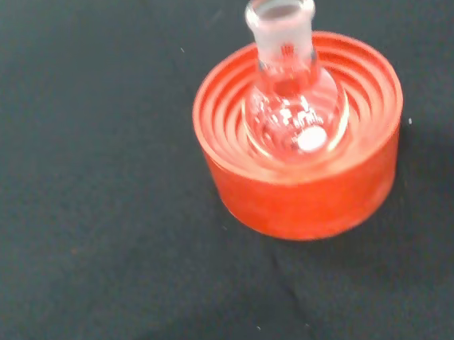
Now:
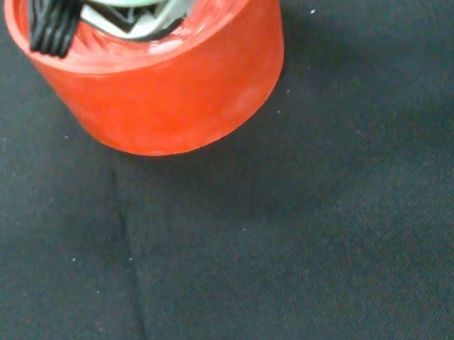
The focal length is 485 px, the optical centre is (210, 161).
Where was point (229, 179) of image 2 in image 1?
[373, 256]
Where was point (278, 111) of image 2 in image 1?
[400, 200]
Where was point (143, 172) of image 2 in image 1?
[299, 253]
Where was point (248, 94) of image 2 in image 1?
[380, 189]
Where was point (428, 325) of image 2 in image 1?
out of view
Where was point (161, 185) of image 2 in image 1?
[316, 263]
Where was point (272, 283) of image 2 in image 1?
[428, 336]
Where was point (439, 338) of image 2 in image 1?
out of view
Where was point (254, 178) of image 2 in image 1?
[393, 254]
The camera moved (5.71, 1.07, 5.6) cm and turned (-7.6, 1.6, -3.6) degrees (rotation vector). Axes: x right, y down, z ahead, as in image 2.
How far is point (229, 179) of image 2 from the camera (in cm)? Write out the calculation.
Same point in image 1: (373, 256)
Lens distortion: small
Corrected for the turn = (373, 256) rotated by (7.6, -1.6, 3.6) degrees = (351, 199)
Shift in x = 351 - 229 = 122 px
Pixels from centre = 351 - 210 = 141 px
Depth = (focal length · move right - pixels from centre · move ahead) / shift = (485 · 5.71 - 141 · 5.6) / 122 = (2769.35 - 789.6) / 122 = 1979.75 / 122 = 16.2 cm
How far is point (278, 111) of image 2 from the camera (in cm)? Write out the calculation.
Same point in image 1: (400, 200)
Lens distortion: small
Corrected for the turn = (400, 200) rotated by (7.6, -1.6, 3.6) degrees = (383, 147)
Shift in x = 383 - 278 = 105 px
Pixels from centre = 383 - 210 = 173 px
Depth = (focal length · move right - pixels from centre · move ahead) / shift = (485 · 5.71 - 173 · 5.6) / 105 = (2769.35 - 968.8) / 105 = 1800.55 / 105 = 17.1 cm
